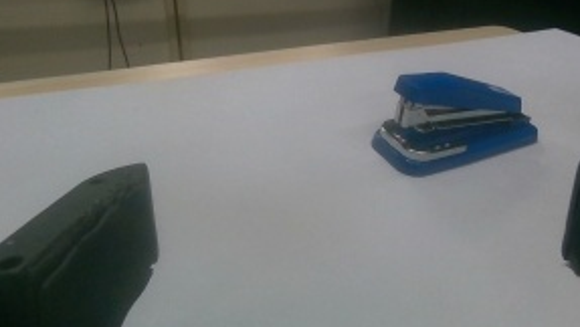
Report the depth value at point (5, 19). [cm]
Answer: 122.1 cm
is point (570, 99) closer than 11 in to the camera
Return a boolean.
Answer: false
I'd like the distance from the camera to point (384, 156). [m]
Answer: 0.316 m
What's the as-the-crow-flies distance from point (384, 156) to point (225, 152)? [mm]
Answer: 116 mm
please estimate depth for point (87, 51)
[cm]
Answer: 135.8 cm
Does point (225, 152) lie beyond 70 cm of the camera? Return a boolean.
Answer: false
